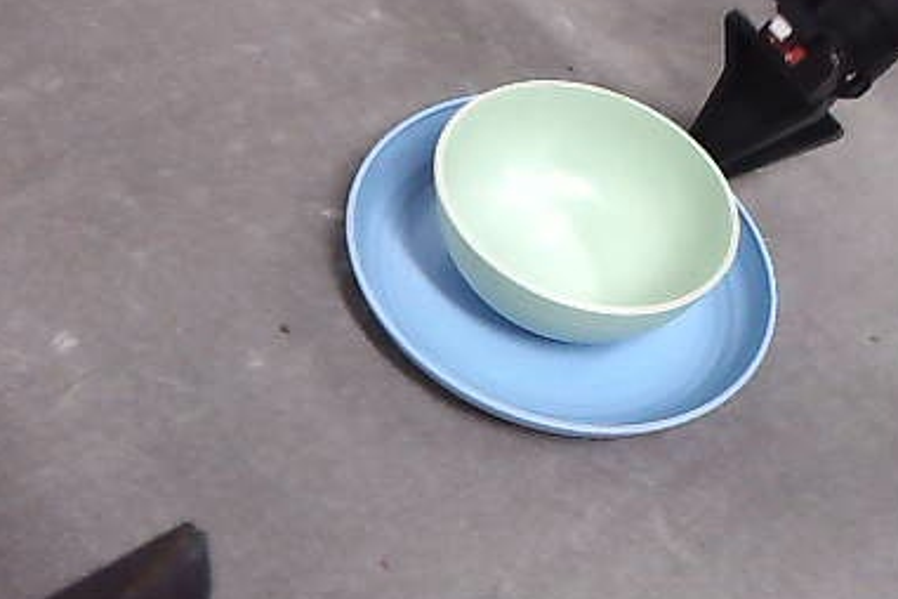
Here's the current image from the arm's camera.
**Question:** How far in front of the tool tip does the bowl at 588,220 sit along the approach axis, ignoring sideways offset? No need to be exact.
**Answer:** 0.40 m

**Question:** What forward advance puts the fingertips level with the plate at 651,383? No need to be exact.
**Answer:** 0.32 m

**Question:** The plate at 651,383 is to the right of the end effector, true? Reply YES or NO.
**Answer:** YES

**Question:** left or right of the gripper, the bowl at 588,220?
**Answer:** left

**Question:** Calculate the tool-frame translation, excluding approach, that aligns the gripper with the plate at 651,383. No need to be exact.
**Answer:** right: 0.02 m, down: 0.13 m

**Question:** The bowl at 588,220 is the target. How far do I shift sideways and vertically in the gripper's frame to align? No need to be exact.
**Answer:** left: 0.01 m, down: 0.08 m

